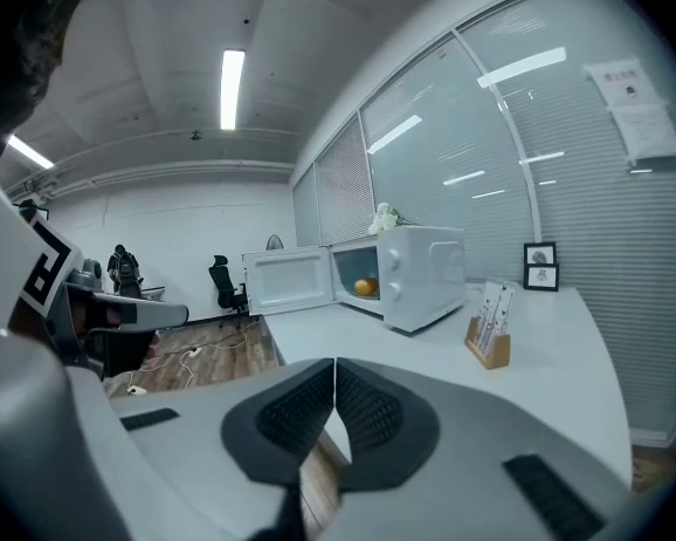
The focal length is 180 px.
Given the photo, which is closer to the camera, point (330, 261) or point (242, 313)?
point (330, 261)

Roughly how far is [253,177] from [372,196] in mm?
2843

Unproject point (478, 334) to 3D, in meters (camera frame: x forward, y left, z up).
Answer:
(0.276, -0.270, -0.121)

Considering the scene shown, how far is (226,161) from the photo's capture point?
2436 millimetres

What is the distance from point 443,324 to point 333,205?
1879 mm

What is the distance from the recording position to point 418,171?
3.390 feet

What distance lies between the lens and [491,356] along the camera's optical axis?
21.8cm

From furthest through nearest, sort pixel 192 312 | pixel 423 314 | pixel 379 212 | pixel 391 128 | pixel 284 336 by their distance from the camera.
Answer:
1. pixel 192 312
2. pixel 391 128
3. pixel 379 212
4. pixel 284 336
5. pixel 423 314

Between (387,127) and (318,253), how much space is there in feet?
4.10

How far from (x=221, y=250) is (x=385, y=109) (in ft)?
10.44

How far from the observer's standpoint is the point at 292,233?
3.40 m

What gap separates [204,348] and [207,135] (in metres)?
3.16

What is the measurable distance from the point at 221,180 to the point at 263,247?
157.9 centimetres

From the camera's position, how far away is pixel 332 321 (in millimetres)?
548

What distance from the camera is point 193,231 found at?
262.6 cm

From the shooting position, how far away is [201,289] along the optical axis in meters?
2.69

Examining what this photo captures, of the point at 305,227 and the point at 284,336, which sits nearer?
the point at 284,336

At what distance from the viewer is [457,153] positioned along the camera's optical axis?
78.4cm

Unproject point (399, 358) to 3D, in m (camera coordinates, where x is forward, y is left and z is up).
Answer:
(0.303, -0.116, -0.166)

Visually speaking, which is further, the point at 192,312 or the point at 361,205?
the point at 192,312

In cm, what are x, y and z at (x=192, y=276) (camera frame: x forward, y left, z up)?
(261.6, 259.1, -11.1)

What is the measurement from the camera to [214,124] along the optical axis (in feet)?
6.11

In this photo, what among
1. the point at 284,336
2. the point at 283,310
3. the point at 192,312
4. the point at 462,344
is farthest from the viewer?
the point at 192,312
